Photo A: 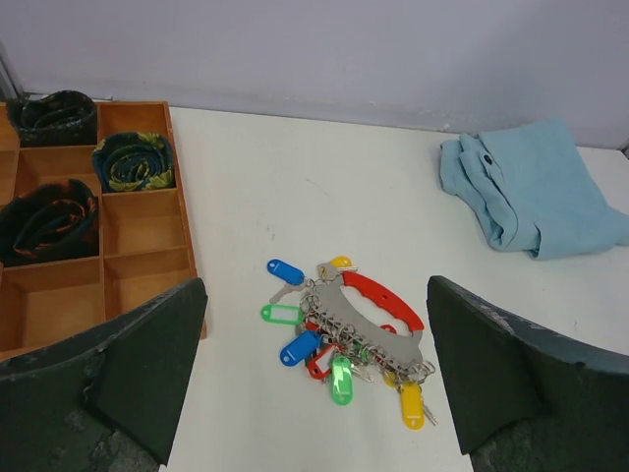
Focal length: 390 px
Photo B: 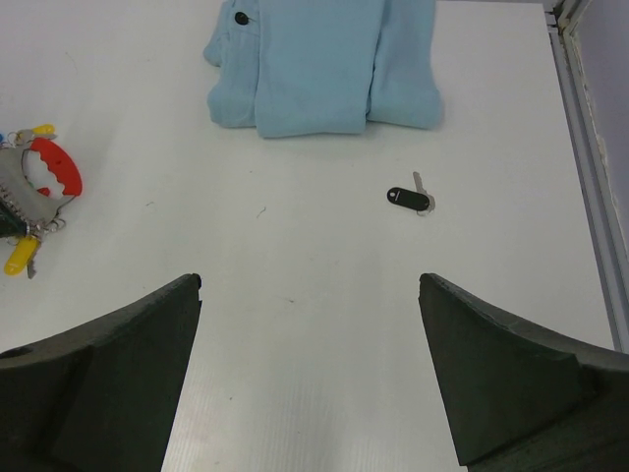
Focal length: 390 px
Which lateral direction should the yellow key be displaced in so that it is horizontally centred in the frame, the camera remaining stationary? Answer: Right.
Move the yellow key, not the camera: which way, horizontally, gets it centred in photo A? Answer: Left.
